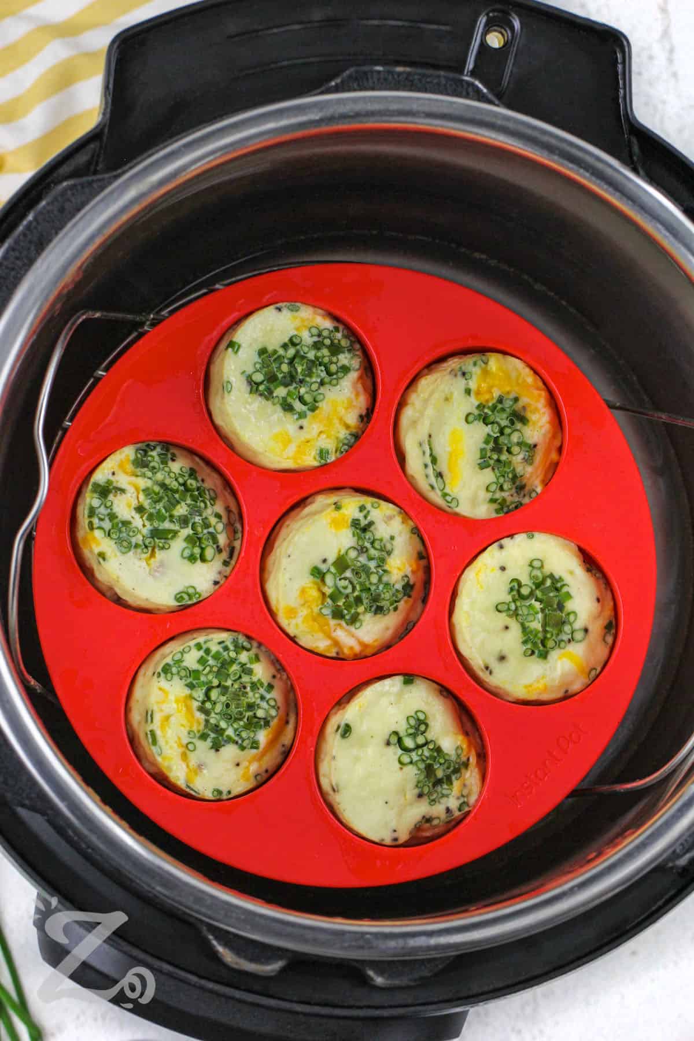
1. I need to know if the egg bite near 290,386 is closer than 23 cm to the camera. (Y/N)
N.
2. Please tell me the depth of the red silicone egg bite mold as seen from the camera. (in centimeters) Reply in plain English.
It's 42.6 cm away.
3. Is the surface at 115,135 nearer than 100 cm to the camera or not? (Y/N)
Y.
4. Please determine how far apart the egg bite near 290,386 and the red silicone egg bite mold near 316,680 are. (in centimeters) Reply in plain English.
Looks like 9.5 cm.
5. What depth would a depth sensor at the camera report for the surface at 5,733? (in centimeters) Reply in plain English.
The depth is 37.9 cm.
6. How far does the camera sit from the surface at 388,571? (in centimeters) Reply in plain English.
It's 42.9 cm away.
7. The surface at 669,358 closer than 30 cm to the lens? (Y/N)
N.
